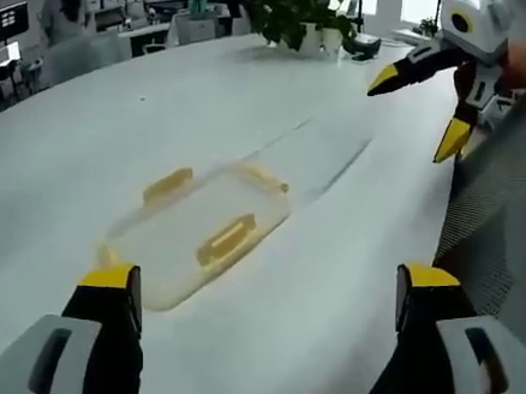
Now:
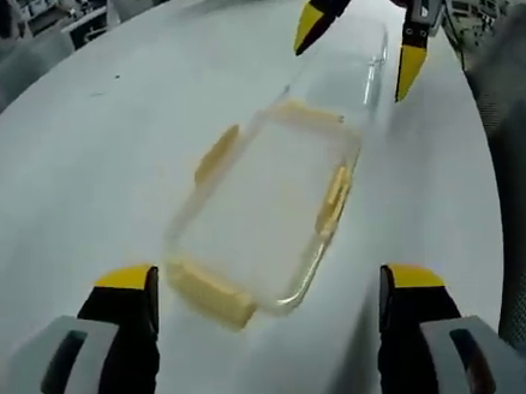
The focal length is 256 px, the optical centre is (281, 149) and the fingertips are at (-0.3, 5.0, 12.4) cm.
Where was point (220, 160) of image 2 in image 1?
[169, 191]
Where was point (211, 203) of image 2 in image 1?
[149, 222]
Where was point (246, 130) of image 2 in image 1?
[202, 175]
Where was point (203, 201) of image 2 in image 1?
[145, 217]
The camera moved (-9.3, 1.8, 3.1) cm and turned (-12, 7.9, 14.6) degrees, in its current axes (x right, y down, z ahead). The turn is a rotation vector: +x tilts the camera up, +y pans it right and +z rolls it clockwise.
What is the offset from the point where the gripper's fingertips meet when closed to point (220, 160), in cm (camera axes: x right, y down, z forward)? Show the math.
In image 1: (169, 191)
Lens distortion: too large to triangulate
Estimated depth ~ 20.9 cm
Right of the camera = (x - centre x) * depth / focal length = (220 - 281) * 20.9 / 256 = -5.0 cm
Down from the camera = (y - centre y) * depth / focal length = (160 - 149) * 20.9 / 256 = 0.9 cm
From the fingertips = (right, down, depth) - fingertips = (-5.0, 0.9, 20.9) - (-0.3, 5.0, 12.4) = (-4.7, -4.1, 8.5) cm
Would the fingertips close on that exact spot? no
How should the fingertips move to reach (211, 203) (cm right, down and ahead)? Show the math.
In image 1: (149, 222)
Lens distortion: too large to triangulate
Estimated depth ~ 19.6 cm
Right of the camera ~ -5.6 cm
Down from the camera ~ 4.3 cm
From the fingertips = (right, down, depth) - fingertips = (-5.6, 4.3, 19.6) - (-0.3, 5.0, 12.4) = (-5.3, -0.7, 7.2) cm
Would the fingertips close on that exact spot? no
